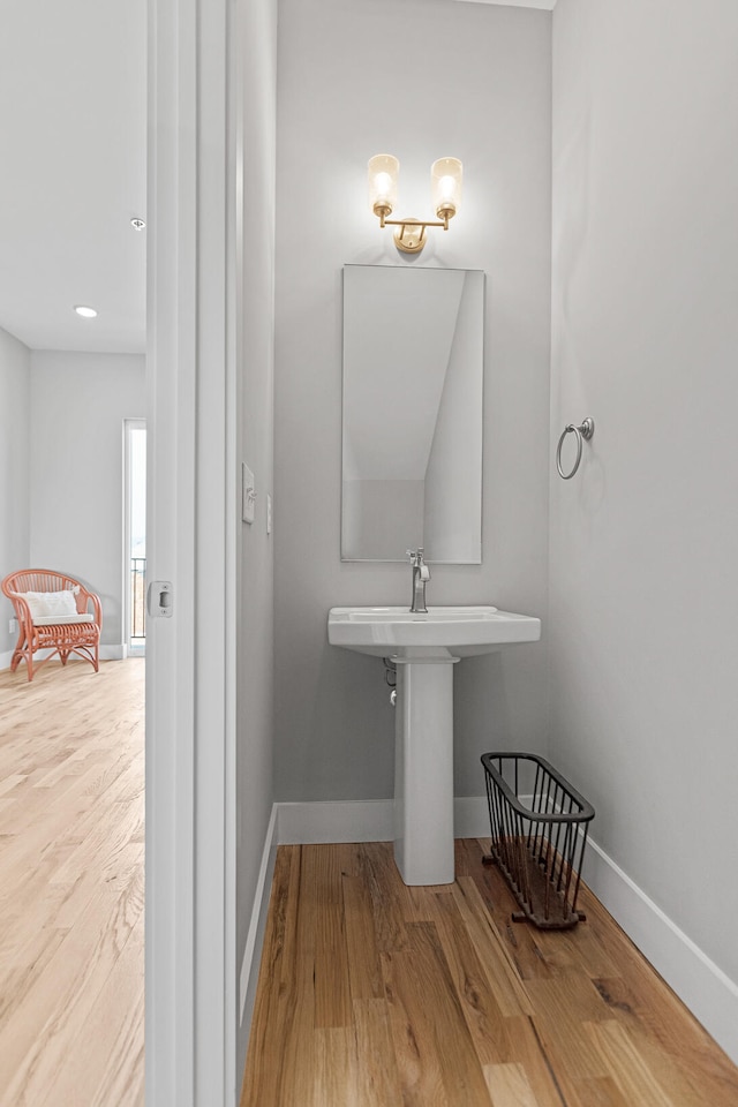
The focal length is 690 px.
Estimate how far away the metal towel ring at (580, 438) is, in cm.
195.6
